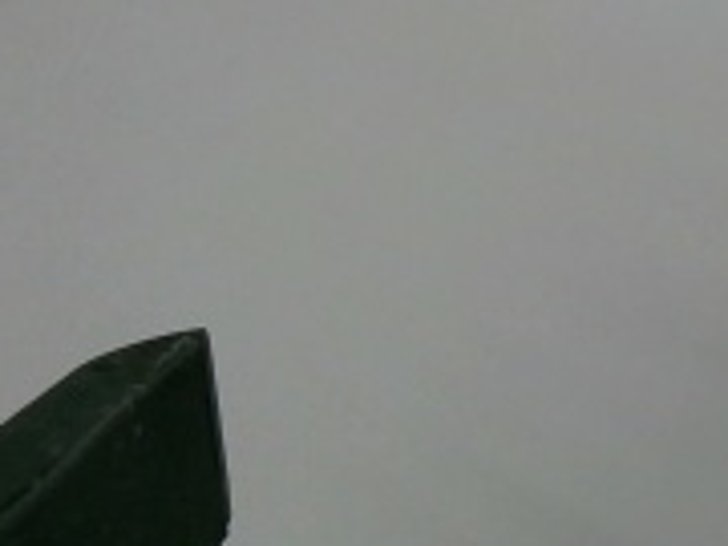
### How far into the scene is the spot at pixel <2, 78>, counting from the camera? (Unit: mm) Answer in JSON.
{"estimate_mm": 358}

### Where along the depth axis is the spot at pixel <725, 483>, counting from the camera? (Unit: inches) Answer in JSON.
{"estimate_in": 7.4}

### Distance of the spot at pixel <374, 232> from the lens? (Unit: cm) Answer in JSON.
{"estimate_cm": 26.9}

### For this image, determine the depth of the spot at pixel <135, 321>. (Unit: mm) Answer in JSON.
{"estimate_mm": 257}

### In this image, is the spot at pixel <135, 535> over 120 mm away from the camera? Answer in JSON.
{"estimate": false}

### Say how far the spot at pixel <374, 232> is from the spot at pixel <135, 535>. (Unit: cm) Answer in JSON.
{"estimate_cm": 19.1}

